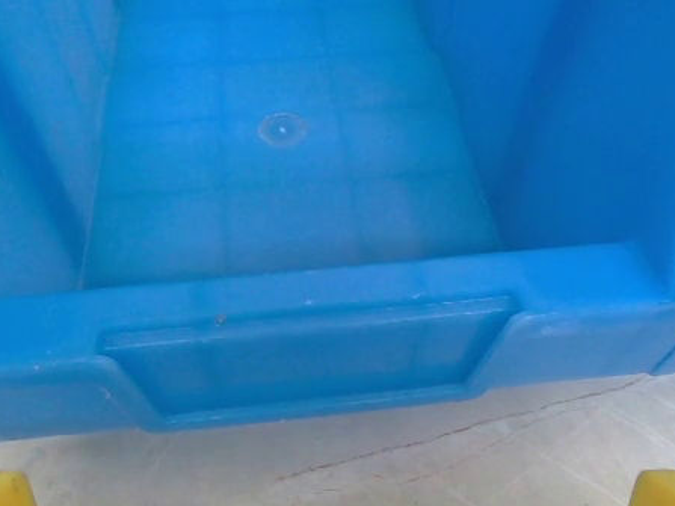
What is the depth value of point [172, 160]?
Answer: Close to 20.0 cm.
So how far away from us is point [120, 141] in this picture?
Answer: 20.5 cm.
How far from the camera would you say point [263, 21] is?
Answer: It's 25.2 cm away.
